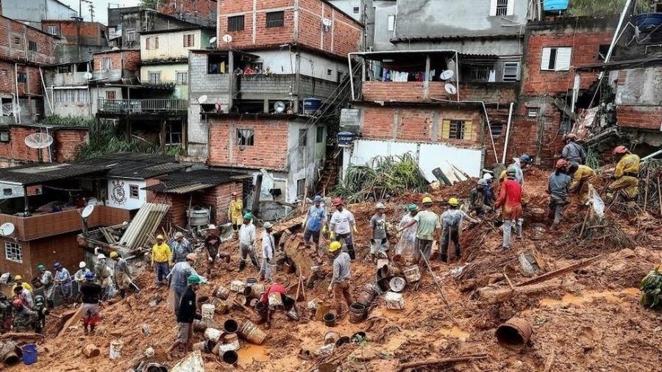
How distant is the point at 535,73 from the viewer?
70.0ft

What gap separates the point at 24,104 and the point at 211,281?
109ft

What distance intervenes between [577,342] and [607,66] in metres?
12.0

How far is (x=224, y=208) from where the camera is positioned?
71.2 ft

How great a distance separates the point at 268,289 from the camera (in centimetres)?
1055

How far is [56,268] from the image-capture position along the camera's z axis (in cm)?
1589

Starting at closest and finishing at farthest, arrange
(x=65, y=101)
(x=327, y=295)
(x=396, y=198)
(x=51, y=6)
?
(x=327, y=295) < (x=396, y=198) < (x=65, y=101) < (x=51, y=6)

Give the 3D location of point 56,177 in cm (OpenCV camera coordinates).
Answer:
(-1230, -38, 2000)

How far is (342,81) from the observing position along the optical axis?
2820cm

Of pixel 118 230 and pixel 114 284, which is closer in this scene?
pixel 114 284

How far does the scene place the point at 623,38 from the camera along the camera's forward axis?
59.9 feet

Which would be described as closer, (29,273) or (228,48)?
(29,273)

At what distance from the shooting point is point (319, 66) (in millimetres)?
27188

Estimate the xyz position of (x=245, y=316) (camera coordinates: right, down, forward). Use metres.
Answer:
(-1.98, 3.02, 10.34)

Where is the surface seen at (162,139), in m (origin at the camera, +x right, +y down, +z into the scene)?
(-11.17, -3.09, 29.56)

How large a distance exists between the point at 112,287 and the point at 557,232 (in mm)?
14079

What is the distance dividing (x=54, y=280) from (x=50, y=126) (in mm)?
17030

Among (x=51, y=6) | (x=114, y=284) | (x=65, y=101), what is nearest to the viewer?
(x=114, y=284)

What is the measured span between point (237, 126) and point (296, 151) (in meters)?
3.57

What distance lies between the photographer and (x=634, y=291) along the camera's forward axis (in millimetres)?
8484

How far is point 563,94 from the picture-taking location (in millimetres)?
20906

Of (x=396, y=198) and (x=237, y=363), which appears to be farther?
(x=396, y=198)

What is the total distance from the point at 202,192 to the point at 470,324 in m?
15.9
